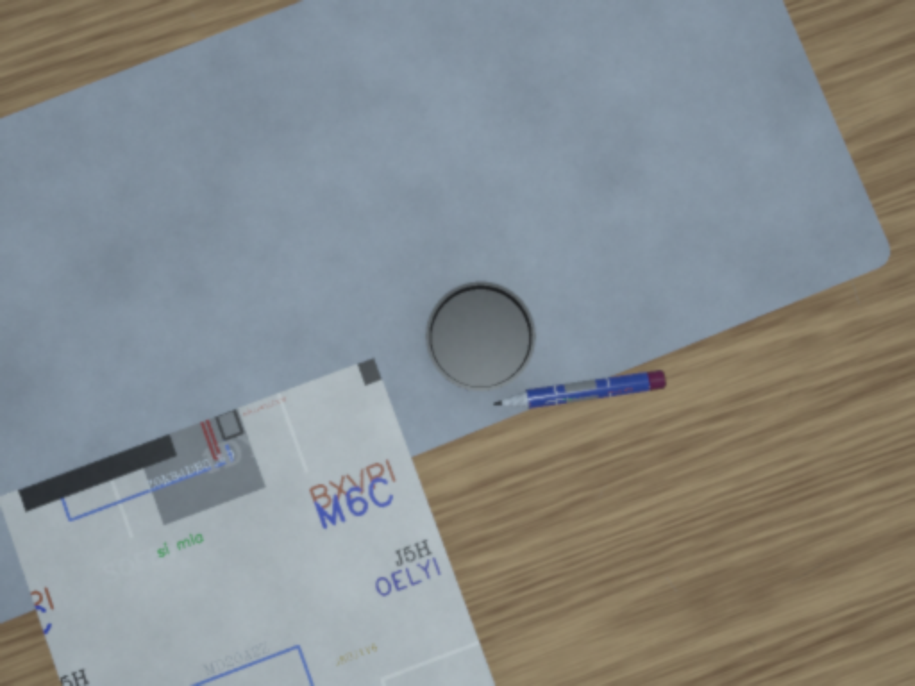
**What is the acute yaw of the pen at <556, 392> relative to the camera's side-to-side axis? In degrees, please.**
8 deg

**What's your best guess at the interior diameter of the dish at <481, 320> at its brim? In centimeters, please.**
5.3 centimeters

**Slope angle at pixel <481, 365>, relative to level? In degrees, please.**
0 deg

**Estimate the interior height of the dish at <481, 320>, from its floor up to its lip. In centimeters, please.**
1.1 centimeters

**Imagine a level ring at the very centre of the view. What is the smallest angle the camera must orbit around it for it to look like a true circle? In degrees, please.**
5 deg

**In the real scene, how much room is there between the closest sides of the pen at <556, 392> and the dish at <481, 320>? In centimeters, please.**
0.6 centimeters

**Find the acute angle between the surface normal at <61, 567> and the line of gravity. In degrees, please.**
0 deg

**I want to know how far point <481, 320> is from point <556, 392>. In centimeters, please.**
5.5 centimeters

